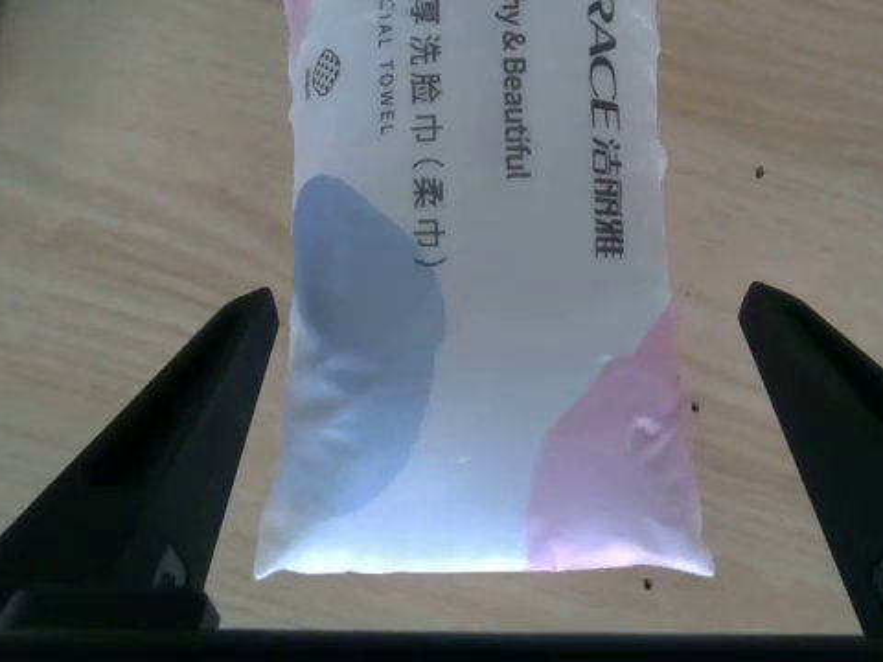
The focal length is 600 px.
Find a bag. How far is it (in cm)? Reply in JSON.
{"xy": [490, 444], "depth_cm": 12.1}
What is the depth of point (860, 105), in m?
0.22
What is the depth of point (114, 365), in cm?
20.7
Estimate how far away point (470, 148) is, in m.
0.12
